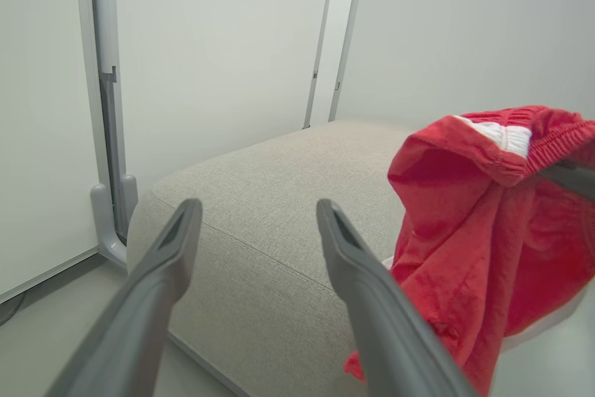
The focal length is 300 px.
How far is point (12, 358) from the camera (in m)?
0.547
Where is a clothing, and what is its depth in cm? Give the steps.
Position in the image: (507, 240)
Opposite edges: (407, 139), (578, 292)
Size in pixels = sqrt((578 - 407)^2 + (292 - 139)^2) = 229 px
True size: about 14.8 cm
Distance = focal length * true size / size in pixels = 300 * 14.8 / 229 = 19.4 cm
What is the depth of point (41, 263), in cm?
63.9
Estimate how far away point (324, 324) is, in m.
0.328
